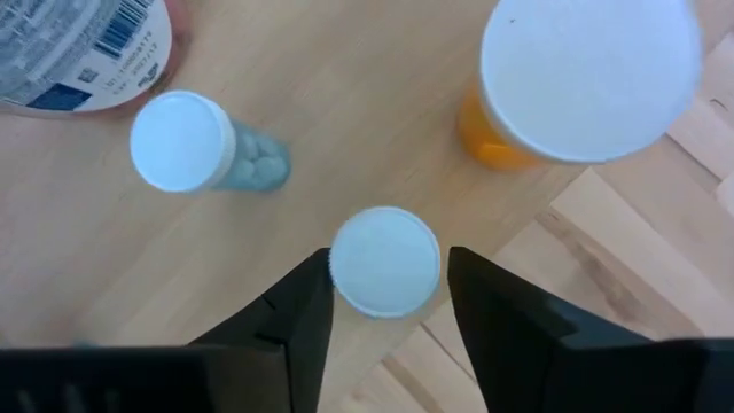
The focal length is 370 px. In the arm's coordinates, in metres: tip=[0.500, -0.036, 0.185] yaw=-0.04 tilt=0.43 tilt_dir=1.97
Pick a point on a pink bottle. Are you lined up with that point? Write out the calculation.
Pink bottle: at (93, 53)
Going straight down, the gripper lands at: (399, 266)
Offset right in the image ≈ -0.100 m
Offset up in the image ≈ 0.068 m
Image right, in the arm's axes = (cos(yaw), sin(yaw)) = (cos(-0.04), sin(-0.04)) = (0.999, -0.040)
Image up, in the arm's axes = (-sin(yaw), cos(yaw)) = (0.040, 0.999)
Move = offset right · image right + offset up · image up = -0.100 · (0.999, -0.040) + 0.068 · (0.040, 0.999) = (-0.097, 0.072) m
Target = tip + move = (0.500, -0.036) + (-0.097, 0.072) = (0.403, 0.036) m
Distance to move = √((-0.097)² + 0.072²) = 0.121 m
Lined up (within 0.02 m)? 0.121 ≥ 0.02, so no
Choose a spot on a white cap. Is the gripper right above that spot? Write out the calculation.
White cap: at (385, 252)
Going straight down, the gripper lands at: (399, 266)
Offset right in the image ≈ -0.002 m
Offset up in the image ≈ 0.006 m
Image right, in the arm's axes = (cos(yaw), sin(yaw)) = (cos(-0.04), sin(-0.04)) = (0.999, -0.040)
Image up, in the arm's axes = (-sin(yaw), cos(yaw)) = (0.040, 0.999)
Move = offset right · image right + offset up · image up = -0.002 · (0.999, -0.040) + 0.006 · (0.040, 0.999) = (-0.002, 0.006) m
Target = tip + move = (0.500, -0.036) + (-0.002, 0.006) = (0.498, -0.030) m
Distance to move = √((-0.002)² + 0.006²) = 0.006 m
Lined up (within 0.02 m)? 0.006 < 0.02, so yes
